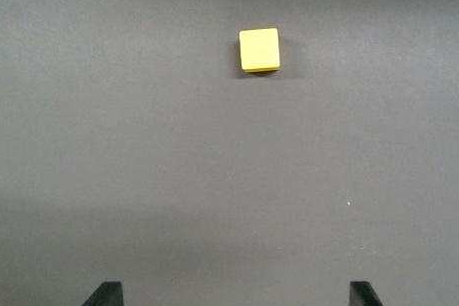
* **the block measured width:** 52 mm
